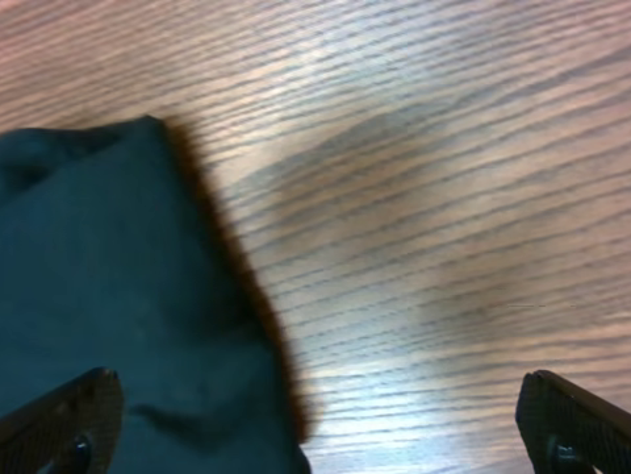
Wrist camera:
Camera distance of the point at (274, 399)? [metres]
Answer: 0.227
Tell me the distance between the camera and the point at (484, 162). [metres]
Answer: 0.192
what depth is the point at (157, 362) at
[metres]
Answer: 0.222
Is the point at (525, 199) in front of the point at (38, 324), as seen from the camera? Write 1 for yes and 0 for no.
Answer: 1
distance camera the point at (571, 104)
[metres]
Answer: 0.181
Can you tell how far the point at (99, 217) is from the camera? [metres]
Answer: 0.202
